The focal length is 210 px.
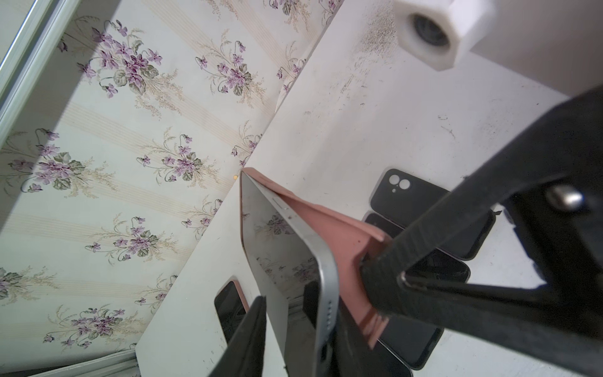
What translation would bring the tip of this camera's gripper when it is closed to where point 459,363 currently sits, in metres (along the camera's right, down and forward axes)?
(0.197, 0.152, 0.163)

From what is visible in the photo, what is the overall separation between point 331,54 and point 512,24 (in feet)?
1.68

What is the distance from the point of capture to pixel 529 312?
0.06m

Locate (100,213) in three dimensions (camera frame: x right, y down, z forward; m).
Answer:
(-0.419, 0.055, 0.450)

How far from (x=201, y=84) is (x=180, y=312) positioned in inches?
20.55

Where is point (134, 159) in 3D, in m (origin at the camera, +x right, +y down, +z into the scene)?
(-0.347, -0.053, 0.449)

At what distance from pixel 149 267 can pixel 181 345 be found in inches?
7.74

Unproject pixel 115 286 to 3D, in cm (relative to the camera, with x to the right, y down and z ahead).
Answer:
(-45.0, 23.1, 52.2)

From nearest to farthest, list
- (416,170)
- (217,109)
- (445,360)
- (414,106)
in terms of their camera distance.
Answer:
(445,360)
(416,170)
(414,106)
(217,109)

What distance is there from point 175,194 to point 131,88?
0.23 m

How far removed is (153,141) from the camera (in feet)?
1.50

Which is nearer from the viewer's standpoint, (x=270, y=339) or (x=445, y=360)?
(x=445, y=360)

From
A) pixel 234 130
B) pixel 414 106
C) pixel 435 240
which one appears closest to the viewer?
pixel 435 240

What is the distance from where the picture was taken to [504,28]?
79 mm

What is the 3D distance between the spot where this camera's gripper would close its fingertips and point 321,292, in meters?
0.03

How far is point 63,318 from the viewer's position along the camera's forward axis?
481 millimetres

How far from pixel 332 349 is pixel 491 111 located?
0.40 meters

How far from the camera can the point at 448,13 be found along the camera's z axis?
74 millimetres

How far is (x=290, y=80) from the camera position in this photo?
0.60 meters

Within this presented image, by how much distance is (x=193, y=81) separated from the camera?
1.507ft

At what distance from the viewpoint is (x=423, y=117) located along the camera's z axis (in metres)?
0.36

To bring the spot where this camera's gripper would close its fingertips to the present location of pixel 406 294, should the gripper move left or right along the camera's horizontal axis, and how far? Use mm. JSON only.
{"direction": "right", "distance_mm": 39}

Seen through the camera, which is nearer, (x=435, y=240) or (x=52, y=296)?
(x=435, y=240)

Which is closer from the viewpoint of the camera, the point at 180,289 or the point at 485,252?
the point at 485,252

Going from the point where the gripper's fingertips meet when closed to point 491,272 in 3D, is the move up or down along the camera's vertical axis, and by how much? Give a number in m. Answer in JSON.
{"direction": "down", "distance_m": 0.051}

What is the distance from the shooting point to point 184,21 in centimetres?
41.0

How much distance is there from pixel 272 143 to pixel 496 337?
51.5 cm
